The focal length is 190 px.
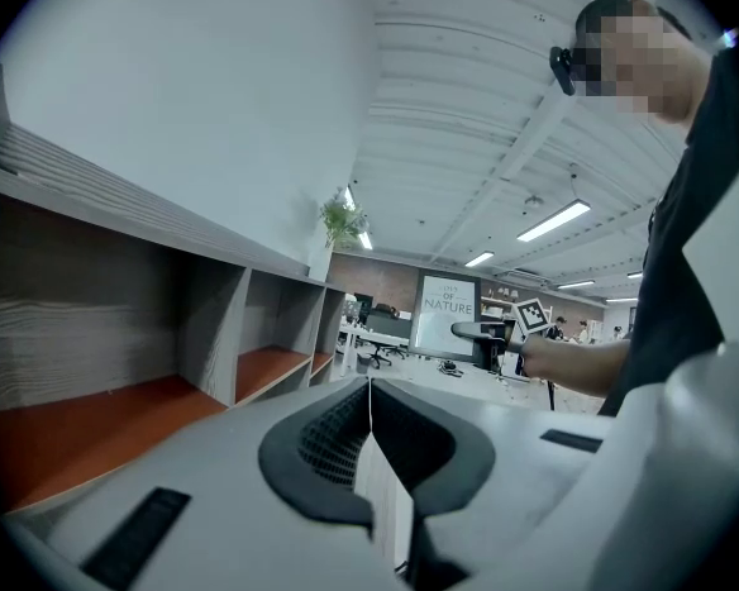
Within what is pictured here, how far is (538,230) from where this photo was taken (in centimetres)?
197.6

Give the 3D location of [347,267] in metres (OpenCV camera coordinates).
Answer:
(-0.557, -0.698, 4.727)

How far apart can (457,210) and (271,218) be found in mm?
3101

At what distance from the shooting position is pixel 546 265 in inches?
138.64

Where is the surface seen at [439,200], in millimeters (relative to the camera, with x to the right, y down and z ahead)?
(1075, -1445, 2617)

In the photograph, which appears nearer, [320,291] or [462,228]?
[320,291]

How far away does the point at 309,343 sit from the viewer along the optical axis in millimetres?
526

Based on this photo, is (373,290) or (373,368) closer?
(373,368)

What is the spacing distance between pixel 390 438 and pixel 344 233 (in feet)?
2.010

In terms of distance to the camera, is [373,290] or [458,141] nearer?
[458,141]

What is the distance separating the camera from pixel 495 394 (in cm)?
277.9

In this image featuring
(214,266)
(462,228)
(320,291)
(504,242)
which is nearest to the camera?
(214,266)

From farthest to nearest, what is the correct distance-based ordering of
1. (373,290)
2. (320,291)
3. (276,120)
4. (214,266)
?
(373,290) → (320,291) → (276,120) → (214,266)

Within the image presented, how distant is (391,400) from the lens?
3.54 inches

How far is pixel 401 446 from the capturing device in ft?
0.270

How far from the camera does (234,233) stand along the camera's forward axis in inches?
12.30

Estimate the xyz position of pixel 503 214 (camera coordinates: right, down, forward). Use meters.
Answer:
(2.110, -1.260, 2.498)

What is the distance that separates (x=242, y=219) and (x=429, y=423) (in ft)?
1.407

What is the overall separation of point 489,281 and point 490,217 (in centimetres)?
237.3

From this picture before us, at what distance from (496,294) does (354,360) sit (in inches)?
155.46

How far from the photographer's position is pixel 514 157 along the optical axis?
129.4 cm

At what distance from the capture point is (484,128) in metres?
1.225

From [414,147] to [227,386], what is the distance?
2.390 metres
